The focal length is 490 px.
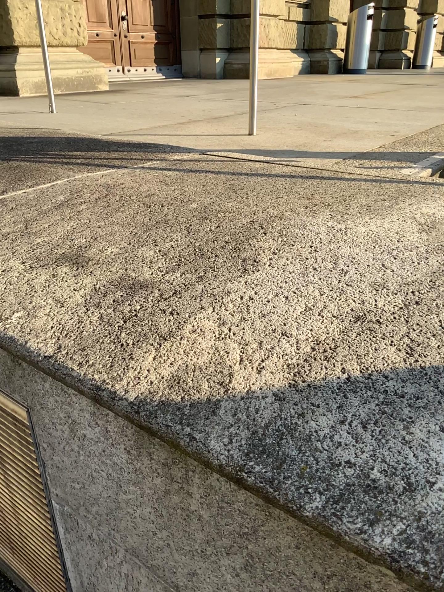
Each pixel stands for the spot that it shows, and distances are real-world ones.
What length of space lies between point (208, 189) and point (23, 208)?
1.70 ft

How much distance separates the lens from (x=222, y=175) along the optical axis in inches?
64.7

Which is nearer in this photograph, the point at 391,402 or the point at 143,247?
the point at 391,402

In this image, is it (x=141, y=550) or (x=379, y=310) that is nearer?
(x=379, y=310)

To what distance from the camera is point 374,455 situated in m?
0.51

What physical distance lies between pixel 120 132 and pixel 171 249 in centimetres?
197

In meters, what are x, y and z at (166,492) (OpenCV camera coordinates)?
(-0.09, 0.35, 0.85)

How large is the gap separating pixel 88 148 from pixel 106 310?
61.4 inches

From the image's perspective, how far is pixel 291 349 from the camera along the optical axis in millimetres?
692

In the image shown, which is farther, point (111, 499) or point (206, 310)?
point (111, 499)

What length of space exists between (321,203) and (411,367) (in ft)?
2.48

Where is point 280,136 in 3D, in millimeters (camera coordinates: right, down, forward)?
(313, -815, 2619)

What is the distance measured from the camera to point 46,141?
2.32 m

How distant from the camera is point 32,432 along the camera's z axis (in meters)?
1.16

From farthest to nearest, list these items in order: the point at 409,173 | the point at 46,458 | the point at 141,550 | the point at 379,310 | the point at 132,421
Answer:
the point at 409,173, the point at 46,458, the point at 141,550, the point at 379,310, the point at 132,421

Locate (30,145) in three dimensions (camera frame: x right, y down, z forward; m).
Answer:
(-0.86, -0.65, 2.21)

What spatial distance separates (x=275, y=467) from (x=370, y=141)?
2.32 meters

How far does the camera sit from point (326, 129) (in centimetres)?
290

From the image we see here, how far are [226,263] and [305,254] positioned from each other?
16 cm

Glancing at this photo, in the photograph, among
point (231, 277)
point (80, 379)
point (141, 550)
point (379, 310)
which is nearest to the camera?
point (80, 379)

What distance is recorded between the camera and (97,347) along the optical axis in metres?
0.72

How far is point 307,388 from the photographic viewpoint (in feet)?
2.02

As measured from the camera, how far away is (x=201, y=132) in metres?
2.79
